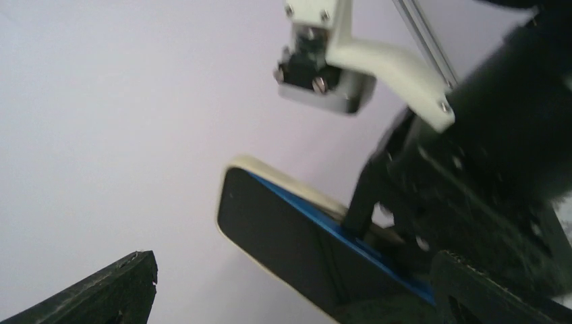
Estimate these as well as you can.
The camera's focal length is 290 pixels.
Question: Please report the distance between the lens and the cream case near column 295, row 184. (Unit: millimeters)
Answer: 169 millimetres

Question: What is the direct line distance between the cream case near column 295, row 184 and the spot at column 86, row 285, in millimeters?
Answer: 115 millimetres

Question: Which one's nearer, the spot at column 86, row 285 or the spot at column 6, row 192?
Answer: the spot at column 86, row 285

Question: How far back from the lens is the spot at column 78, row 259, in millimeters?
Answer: 358 millimetres

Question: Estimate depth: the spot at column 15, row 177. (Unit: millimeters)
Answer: 334 millimetres

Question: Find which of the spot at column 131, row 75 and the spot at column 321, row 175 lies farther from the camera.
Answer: the spot at column 321, row 175

